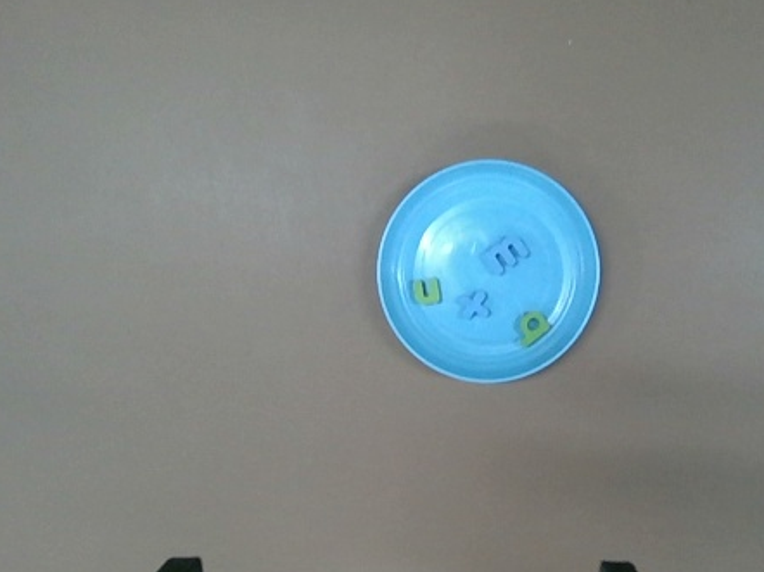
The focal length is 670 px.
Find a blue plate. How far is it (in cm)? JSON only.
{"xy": [474, 362], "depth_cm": 62.2}
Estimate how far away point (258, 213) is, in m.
0.630
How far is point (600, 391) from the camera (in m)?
0.635
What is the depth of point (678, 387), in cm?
63.1
